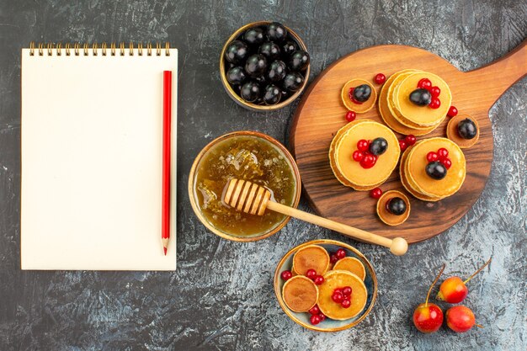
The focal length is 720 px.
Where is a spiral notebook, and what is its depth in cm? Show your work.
Location: (94, 156)
Edge pixels: (94, 45), (94, 269)
Apparent size = 269 - 45 = 224 px
Actual size ≈ 21.8 cm
Distance from the camera = focal length · actual size / apparent size = 720 · 21.8 / 224 = 70.1 cm
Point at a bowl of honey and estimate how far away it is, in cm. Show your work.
Location: (247, 167)
Edge pixels: (201, 221), (284, 146)
Apparent size = √((284 - 201)² + (221 - 146)²) = 112 px
Actual size ≈ 10.4 cm
Distance from the camera = focal length · actual size / apparent size = 720 · 10.4 / 112 = 66.9 cm
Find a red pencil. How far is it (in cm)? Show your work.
Location: (166, 158)
Edge pixels: (166, 254), (167, 71)
Apparent size = √((167 - 166)² + (254 - 71)²) = 183 px
Actual size ≈ 17.6 cm
Distance from the camera = focal length · actual size / apparent size = 720 · 17.6 / 183 = 69.2 cm
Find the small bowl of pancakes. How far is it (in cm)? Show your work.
Location: (322, 293)
Edge pixels: (274, 276), (376, 293)
Apparent size = √((376 - 274)² + (293 - 276)²) = 103 px
Actual size ≈ 9.7 cm
Distance from the camera = focal length · actual size / apparent size = 720 · 9.7 / 103 = 67.8 cm
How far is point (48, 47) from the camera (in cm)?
70.2
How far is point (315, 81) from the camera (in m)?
0.686
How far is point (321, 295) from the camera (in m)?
0.671
